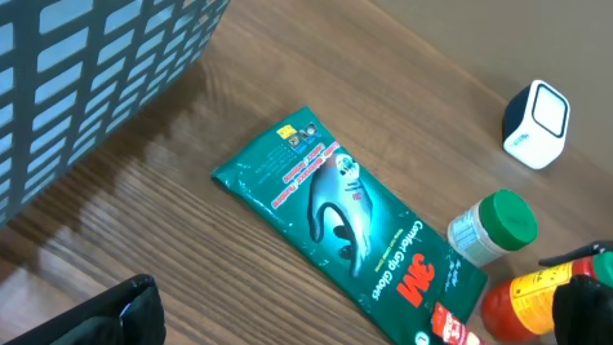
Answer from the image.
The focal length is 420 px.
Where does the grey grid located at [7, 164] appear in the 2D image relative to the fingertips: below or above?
The grey grid located at [7, 164] appears above the fingertips in the 2D image.

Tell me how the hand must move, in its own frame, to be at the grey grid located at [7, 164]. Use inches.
It's 7.6 inches left, 1.4 inches down and 4.9 inches forward.

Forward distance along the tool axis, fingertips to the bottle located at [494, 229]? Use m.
Still 0.291 metres.

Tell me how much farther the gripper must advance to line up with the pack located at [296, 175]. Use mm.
Approx. 289 millimetres.

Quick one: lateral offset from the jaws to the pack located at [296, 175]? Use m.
0.069 metres left, more or less.

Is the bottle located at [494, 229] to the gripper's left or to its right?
From what I can see, right.

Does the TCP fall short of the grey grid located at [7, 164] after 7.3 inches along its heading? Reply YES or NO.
NO.

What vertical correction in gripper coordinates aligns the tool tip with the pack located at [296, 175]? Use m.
The gripper's vertical error to the pack located at [296, 175], expressed in its own frame, is 0.134 metres down.

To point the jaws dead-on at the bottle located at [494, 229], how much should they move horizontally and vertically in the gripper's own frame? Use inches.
In gripper coordinates, pointing the fingers straight at the bottle located at [494, 229] calls for a shift of 5.4 inches right and 7.9 inches down.

